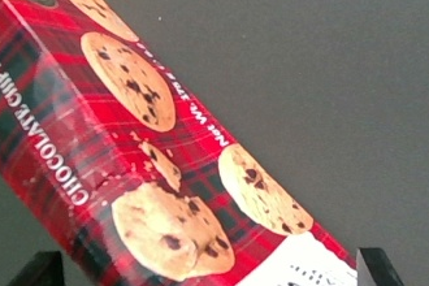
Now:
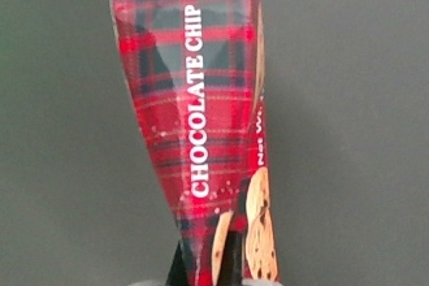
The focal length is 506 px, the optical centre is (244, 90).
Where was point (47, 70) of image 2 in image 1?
hidden
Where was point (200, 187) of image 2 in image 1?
moved
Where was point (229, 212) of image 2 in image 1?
moved
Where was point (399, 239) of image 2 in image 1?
out of view
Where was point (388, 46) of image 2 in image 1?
out of view
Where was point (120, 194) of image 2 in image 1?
hidden
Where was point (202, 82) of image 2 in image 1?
moved
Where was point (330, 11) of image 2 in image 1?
out of view
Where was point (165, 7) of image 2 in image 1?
moved
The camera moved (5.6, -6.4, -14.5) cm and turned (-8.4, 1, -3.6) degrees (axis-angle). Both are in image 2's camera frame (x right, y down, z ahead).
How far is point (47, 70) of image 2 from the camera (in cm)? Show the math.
Same point in image 1: hidden, so can't triangulate
Estimated depth ~ 37.8 cm
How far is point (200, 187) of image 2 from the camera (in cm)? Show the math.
Same point in image 1: it moved, so can't triangulate
Estimated depth ~ 12.3 cm
